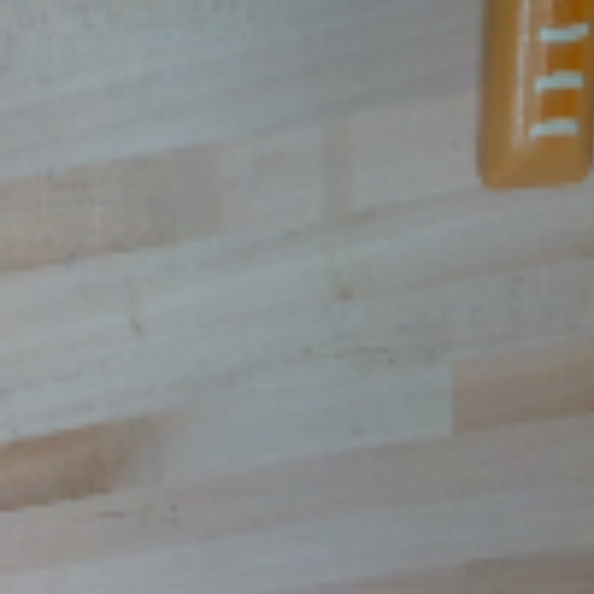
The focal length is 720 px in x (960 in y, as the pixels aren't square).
The range from the camera to the spot at pixel <97, 396> is thirty-nine centimetres.
The range from the camera to the spot at pixel <379, 120> is thirty-three centimetres.
The range from the camera to the spot at pixel <14, 114> is thirty-three centimetres.
The range from the camera to the spot at pixel <396, 55> is thirty-two centimetres.
The range from the camera to the spot at pixel <544, 514> is forty-two centimetres.
